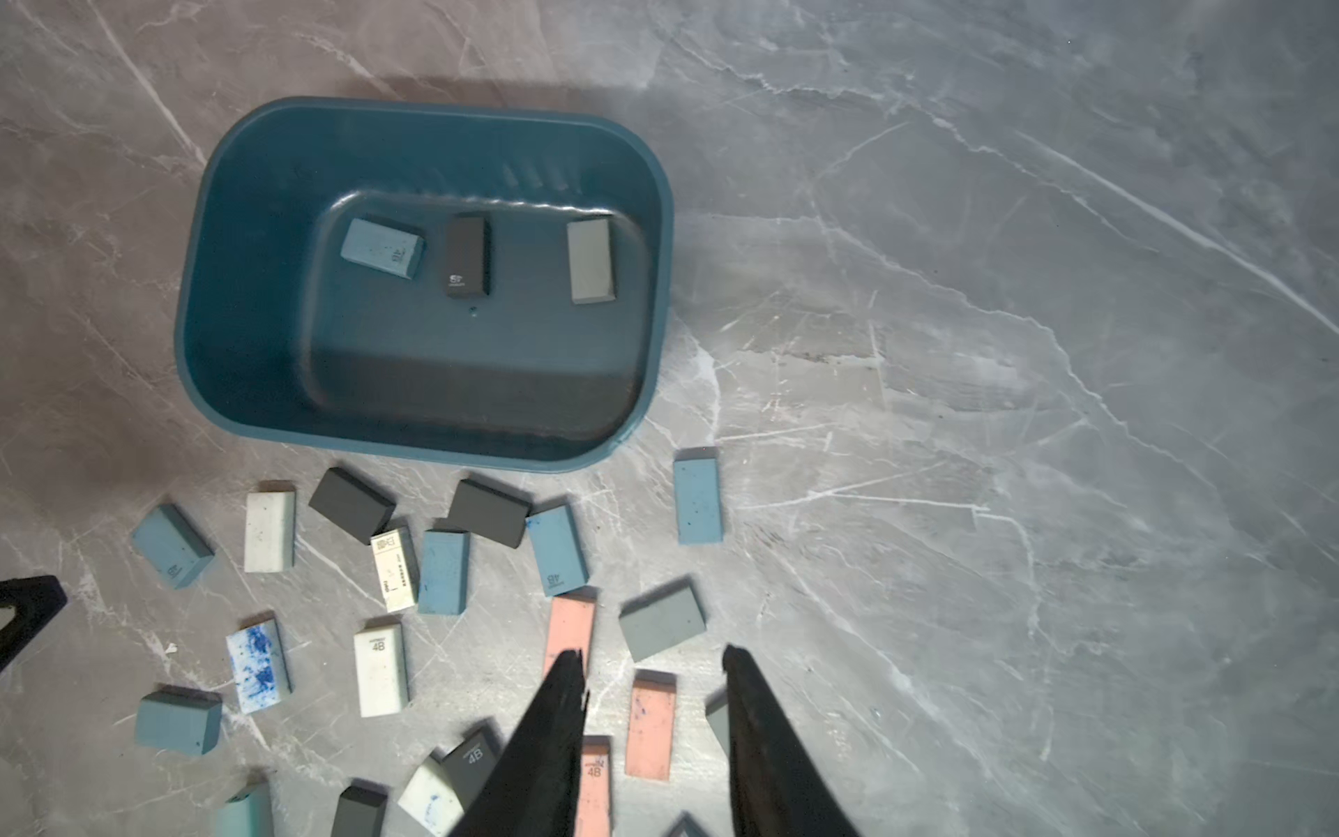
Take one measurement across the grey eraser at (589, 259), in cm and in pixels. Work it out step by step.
True size: about 4.7 cm
Endpoints: (587, 220), (593, 302)
Apparent size = sqrt((593 - 587)^2 + (302 - 220)^2) = 82 px
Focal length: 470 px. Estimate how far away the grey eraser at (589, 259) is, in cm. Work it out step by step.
Depth = focal length * true size / apparent size = 470 * 4.7 / 82 = 26.9 cm
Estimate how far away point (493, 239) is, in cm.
29.3
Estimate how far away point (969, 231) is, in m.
0.28
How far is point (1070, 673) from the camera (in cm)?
25.6
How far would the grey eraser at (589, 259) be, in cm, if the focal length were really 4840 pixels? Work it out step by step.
Depth = focal length * true size / apparent size = 4840 * 4.7 / 82 = 277.4 cm
